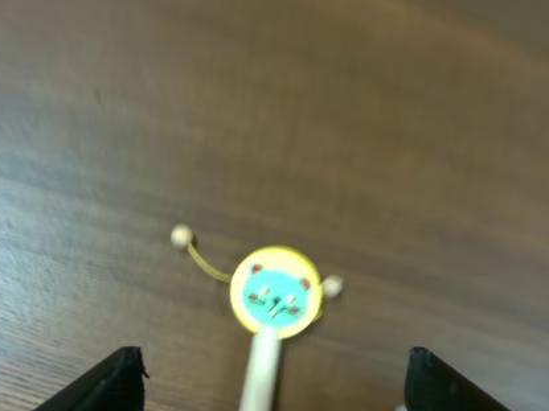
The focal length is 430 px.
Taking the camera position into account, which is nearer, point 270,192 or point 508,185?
point 270,192

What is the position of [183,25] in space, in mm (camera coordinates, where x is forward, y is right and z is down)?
(297, -63, -123)

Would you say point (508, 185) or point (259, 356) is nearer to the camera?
point (259, 356)

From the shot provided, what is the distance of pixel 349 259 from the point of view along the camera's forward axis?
0.26 metres

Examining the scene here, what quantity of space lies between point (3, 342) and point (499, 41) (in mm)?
409

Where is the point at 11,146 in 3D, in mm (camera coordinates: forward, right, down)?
(243, -149, -34)

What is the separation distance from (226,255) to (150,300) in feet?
0.16

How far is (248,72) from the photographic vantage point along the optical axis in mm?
295

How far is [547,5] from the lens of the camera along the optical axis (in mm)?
389

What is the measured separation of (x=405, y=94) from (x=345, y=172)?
8.5 cm

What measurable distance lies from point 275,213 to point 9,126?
6.37 inches

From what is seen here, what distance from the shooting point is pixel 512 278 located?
28.3 cm

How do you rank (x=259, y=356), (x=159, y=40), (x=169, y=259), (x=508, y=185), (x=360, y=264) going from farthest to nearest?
(x=508, y=185)
(x=159, y=40)
(x=360, y=264)
(x=169, y=259)
(x=259, y=356)

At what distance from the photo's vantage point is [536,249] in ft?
0.97

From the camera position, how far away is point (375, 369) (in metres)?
0.24

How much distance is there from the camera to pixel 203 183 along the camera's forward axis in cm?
26.0

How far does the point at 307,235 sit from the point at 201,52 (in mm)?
144

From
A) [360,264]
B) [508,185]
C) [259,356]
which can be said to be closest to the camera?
[259,356]

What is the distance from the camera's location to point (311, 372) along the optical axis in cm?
23.5

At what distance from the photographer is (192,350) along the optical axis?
8.88 inches

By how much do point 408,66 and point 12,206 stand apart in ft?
0.93

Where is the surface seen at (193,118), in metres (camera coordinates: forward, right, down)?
(0.274, -0.051, -0.055)

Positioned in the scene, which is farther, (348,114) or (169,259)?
(348,114)
